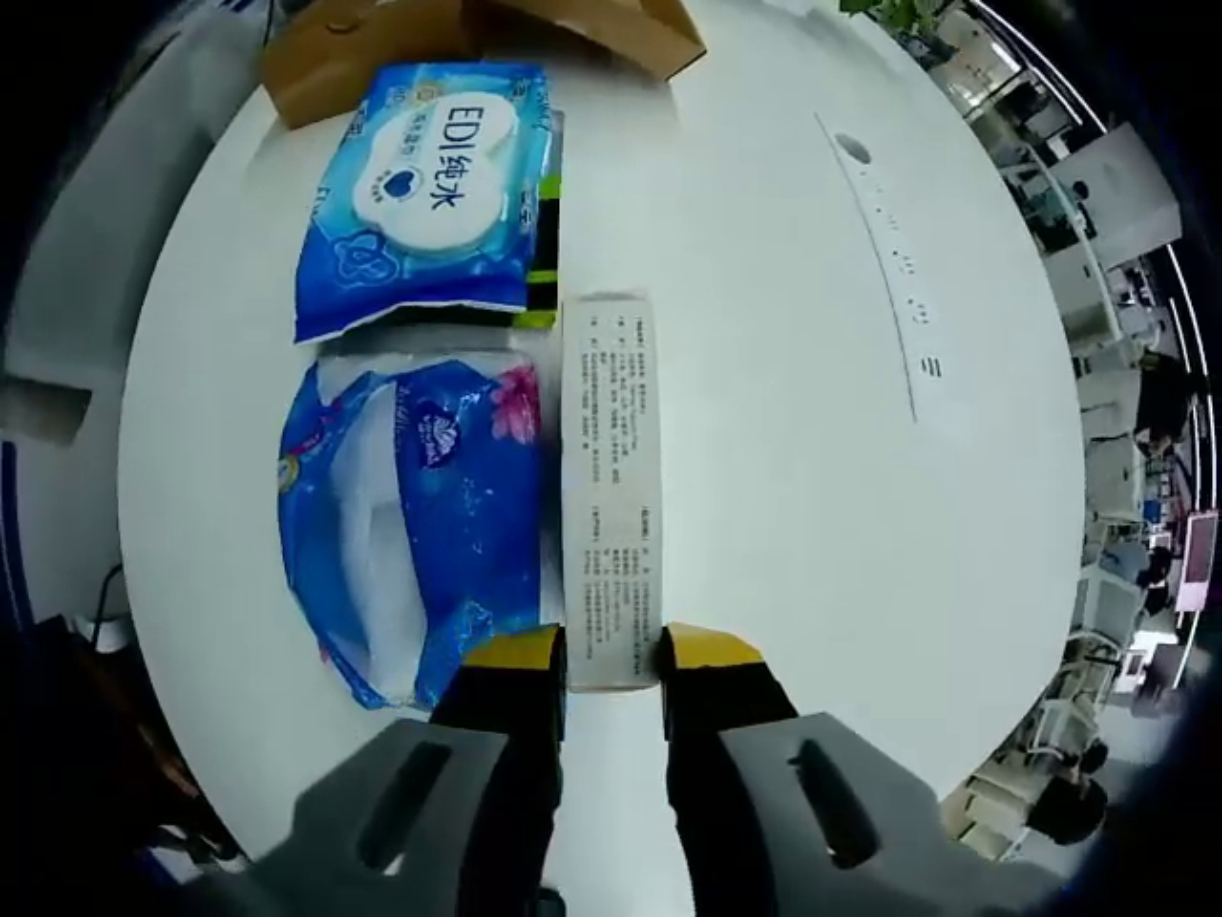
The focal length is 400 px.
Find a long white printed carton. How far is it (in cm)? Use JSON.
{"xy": [610, 478], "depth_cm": 11.0}
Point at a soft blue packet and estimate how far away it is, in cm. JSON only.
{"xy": [392, 516], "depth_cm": 10.4}
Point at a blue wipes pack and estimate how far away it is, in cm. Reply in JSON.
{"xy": [424, 182], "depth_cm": 13.3}
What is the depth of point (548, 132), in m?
0.147
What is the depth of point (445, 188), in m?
0.136
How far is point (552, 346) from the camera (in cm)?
17.4
